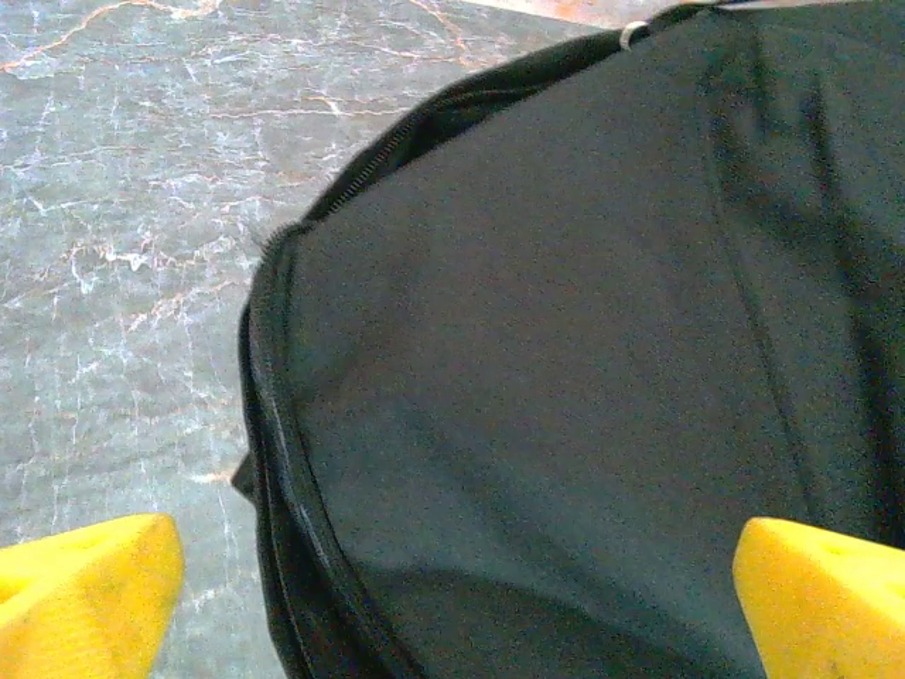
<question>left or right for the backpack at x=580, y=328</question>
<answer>That's right.</answer>
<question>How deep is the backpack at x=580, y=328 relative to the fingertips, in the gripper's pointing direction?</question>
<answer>Close to 0.082 metres.</answer>
